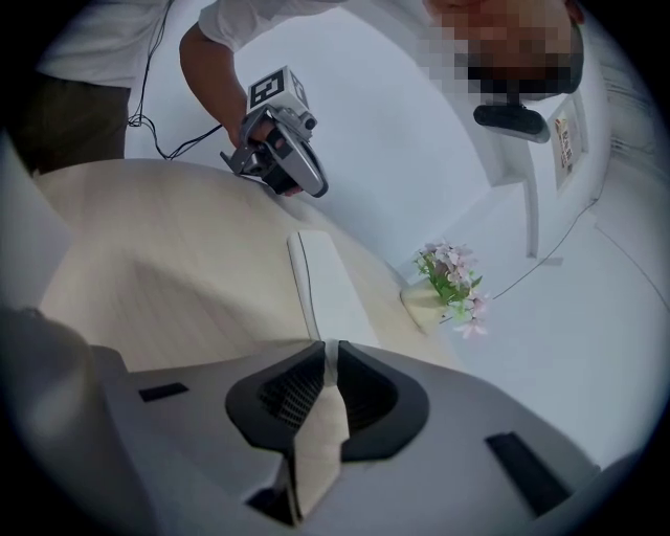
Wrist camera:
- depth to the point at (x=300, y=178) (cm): 19
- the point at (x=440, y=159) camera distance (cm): 46
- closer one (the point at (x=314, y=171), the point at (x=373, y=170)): point at (x=314, y=171)
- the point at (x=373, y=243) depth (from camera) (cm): 70
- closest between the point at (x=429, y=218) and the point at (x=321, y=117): point at (x=321, y=117)
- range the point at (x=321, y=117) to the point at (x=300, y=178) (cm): 39
